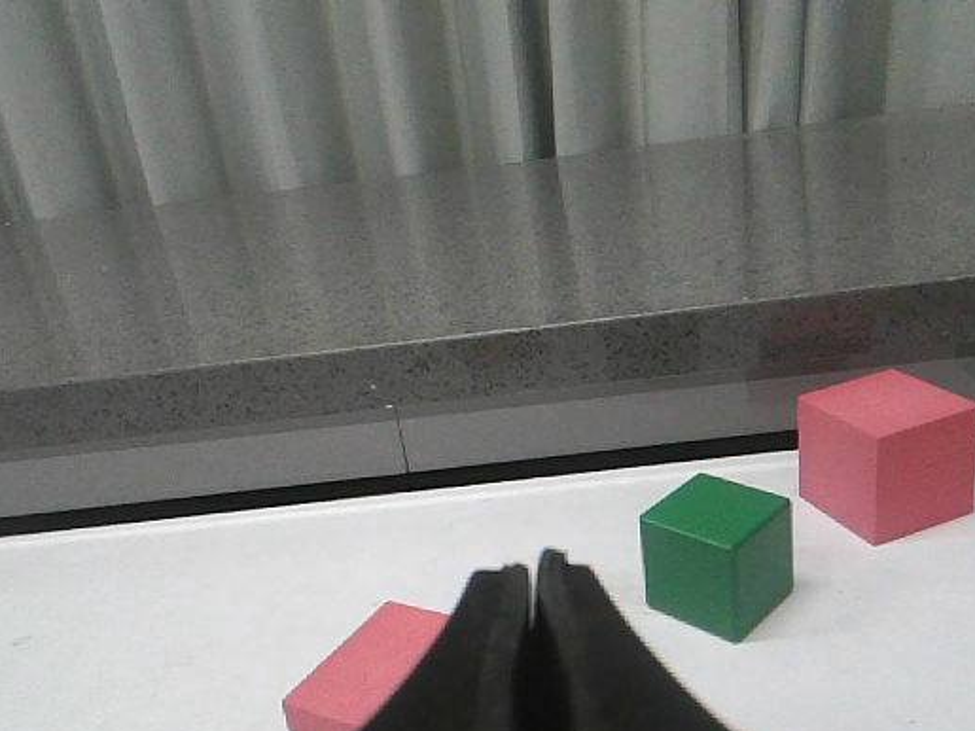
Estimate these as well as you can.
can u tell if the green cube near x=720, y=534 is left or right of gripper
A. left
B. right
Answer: B. right
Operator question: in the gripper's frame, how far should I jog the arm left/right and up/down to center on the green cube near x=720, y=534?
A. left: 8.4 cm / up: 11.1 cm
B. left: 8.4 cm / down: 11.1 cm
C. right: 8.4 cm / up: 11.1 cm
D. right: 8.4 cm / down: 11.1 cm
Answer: D. right: 8.4 cm / down: 11.1 cm
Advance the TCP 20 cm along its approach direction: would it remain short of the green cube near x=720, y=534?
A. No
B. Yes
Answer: B. Yes
